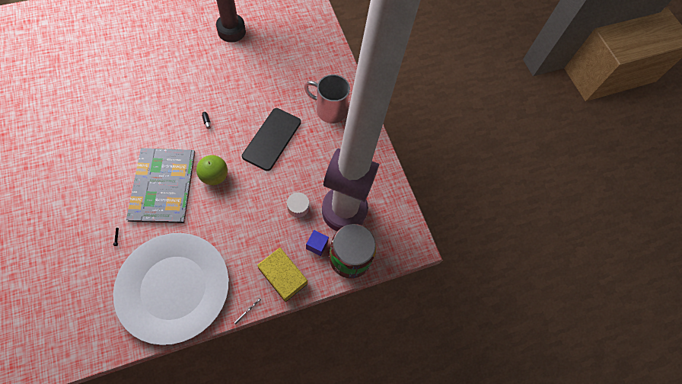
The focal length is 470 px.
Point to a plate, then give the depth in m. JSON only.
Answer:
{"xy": [170, 289], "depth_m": 0.939}

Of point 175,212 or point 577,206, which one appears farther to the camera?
point 577,206

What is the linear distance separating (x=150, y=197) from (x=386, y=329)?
105.5 cm

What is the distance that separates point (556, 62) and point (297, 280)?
1860 millimetres

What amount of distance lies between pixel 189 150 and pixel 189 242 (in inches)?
8.65

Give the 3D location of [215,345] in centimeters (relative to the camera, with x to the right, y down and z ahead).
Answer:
(-45.0, 54.8, 167.6)

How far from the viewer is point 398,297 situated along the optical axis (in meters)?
1.789

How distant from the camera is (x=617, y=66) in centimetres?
199.2

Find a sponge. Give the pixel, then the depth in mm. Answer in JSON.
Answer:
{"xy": [282, 274], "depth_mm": 940}

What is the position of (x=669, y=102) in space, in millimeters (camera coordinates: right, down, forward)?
(1583, -431, 2259)

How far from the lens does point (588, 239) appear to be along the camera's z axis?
6.361ft

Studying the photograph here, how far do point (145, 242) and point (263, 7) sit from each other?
0.698 metres

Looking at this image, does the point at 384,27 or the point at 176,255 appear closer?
the point at 384,27

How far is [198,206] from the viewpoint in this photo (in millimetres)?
1018

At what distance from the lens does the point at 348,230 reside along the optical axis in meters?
0.913

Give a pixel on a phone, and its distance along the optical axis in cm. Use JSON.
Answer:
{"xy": [271, 139], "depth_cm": 108.8}

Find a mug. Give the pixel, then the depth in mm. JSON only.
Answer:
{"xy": [333, 92], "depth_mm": 1132}

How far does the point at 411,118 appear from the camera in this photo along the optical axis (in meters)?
2.124

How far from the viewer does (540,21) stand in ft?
7.934

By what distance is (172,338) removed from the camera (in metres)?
0.892

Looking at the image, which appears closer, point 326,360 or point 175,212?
point 175,212
